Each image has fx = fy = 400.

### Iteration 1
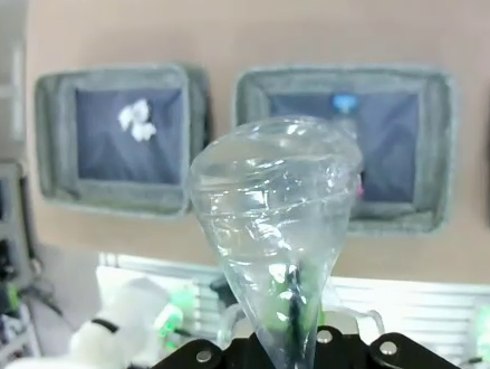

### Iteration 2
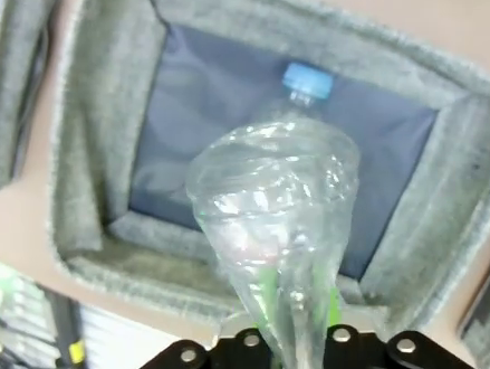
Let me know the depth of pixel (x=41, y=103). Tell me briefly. I'd say 318 millimeters.
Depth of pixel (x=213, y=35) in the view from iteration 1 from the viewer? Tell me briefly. 598 millimeters.
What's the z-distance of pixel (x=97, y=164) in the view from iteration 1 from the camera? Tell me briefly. That's 689 millimeters.
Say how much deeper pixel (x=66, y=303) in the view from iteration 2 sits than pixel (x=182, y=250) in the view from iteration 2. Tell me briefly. Roughly 197 millimeters.
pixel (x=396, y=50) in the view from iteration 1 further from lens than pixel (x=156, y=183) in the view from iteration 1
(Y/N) N
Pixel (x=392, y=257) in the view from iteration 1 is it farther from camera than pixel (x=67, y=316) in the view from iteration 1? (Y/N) N
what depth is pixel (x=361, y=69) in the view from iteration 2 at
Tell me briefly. Its depth is about 277 millimeters.
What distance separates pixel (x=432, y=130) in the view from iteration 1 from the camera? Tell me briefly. 532 millimeters from the camera.
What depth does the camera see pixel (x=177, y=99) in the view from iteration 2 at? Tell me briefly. Maybe 300 millimeters.
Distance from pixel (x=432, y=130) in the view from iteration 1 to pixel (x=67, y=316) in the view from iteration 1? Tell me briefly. Close to 2041 millimeters.
